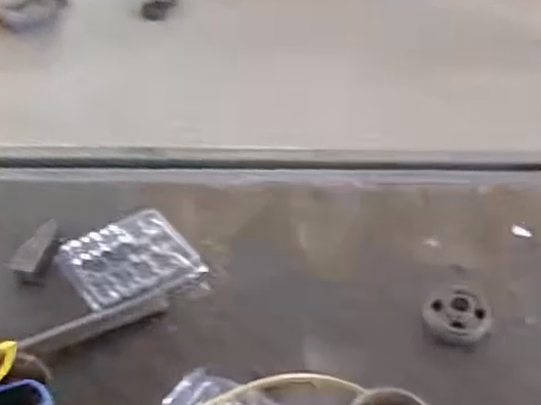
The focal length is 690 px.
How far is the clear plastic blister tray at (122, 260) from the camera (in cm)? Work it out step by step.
Endpoints: (73, 289), (188, 242)
Actual size ≈ 18.1 cm
Size in pixels = √((188 − 73)² + (289 − 242)²) = 124 px
Distance from the camera = focal length × actual size / size in pixels = 690 × 18.1 / 124 = 100.7 cm
